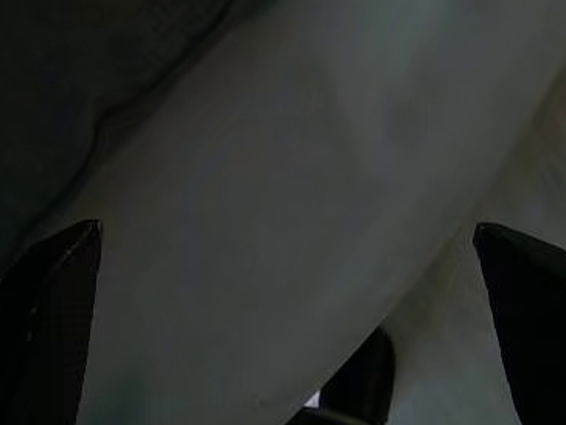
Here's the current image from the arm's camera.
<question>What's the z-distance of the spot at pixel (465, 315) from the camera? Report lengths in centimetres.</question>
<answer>Approx. 57.6 centimetres</answer>
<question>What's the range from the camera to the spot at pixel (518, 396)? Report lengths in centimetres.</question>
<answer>Approx. 10.4 centimetres</answer>
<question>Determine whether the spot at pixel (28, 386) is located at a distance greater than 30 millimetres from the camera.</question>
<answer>Yes</answer>
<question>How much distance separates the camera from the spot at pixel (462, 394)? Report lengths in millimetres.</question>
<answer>Approx. 578 millimetres</answer>
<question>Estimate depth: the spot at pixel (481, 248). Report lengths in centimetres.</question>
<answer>Approx. 11.5 centimetres</answer>
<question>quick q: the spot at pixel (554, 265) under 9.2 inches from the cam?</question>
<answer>Yes</answer>
